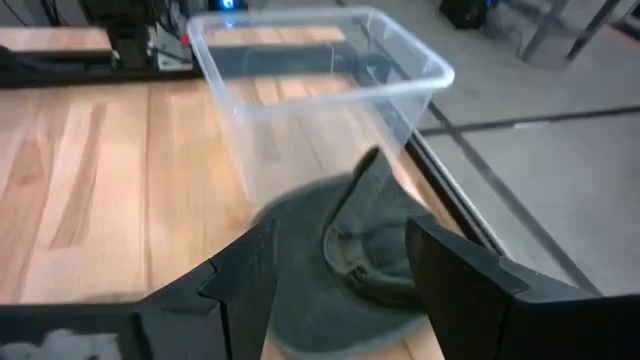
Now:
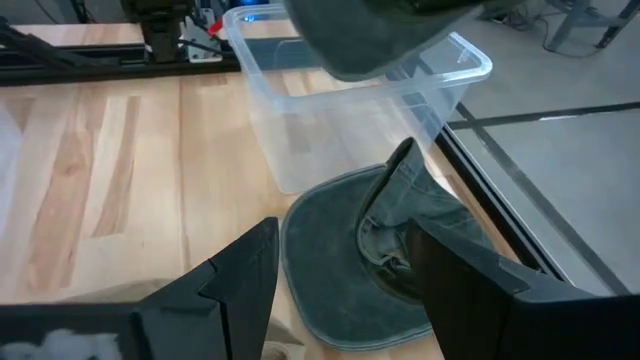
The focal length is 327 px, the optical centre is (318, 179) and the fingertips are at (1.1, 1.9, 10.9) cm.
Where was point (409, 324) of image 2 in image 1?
[372, 333]
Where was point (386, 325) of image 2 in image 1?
[349, 335]
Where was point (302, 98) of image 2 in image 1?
[274, 106]
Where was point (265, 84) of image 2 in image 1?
[227, 93]
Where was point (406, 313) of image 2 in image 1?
[369, 322]
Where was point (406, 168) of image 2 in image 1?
[372, 177]
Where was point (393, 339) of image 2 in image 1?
[356, 349]
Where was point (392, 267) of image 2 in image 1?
[357, 276]
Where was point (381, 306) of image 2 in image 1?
[345, 316]
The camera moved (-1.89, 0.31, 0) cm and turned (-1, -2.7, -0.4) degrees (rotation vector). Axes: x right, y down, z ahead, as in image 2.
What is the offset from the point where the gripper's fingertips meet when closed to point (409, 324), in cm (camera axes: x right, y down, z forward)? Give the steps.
Same point in image 1: (372, 333)
Lens distortion: small
Without the rotation = (372, 333) rotated by (1, 2.7, 0.4) degrees = (386, 328)
Shift in x = 386 - 409 = -23 px
Pixels from centre = 386 - 318 = 68 px
Depth = (focal length * move right - pixels from centre * move ahead) / shift = (327 * (-1.89) - 68 * 0) / (-23) = (-618.03 - 0) / (-23) = -618.03 / (-23) = 26.9 cm
Right of the camera ~ 7.6 cm
Down from the camera ~ 12.1 cm
From the fingertips = (right, down, depth) - fingertips = (7.6, 12.1, 26.9) - (1.1, 1.9, 10.9) = (6.5, 10.2, 16.0) cm
Between the fingers? no
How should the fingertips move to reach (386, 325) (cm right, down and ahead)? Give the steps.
Same point in image 1: (349, 335)
Lens distortion: small
Without the rotation = (349, 335) rotated by (1, 2.7, 0.4) degrees = (363, 329)
Shift in x = 363 - 386 = -23 px
Pixels from centre = 363 - 318 = 45 px
Depth = (focal length * move right - pixels from centre * move ahead) / shift = (327 * (-1.89) - 45 * 0) / (-23) = (-618.03 - 0) / (-23) = -618.03 / (-23) = 26.9 cm
Right of the camera = (x - centre x) * depth / focal length = (386 - 318) * 26.9 / 327 = 5.6 cm
Down from the camera = (y - centre y) * depth / focal length = (325 - 179) * 26.9 / 327 = 12.0 cm
From the fingertips = (right, down, depth) - fingertips = (5.6, 12.0, 26.9) - (1.1, 1.9, 10.9) = (4.5, 10.1, 16.0) cm
Between the fingers? no
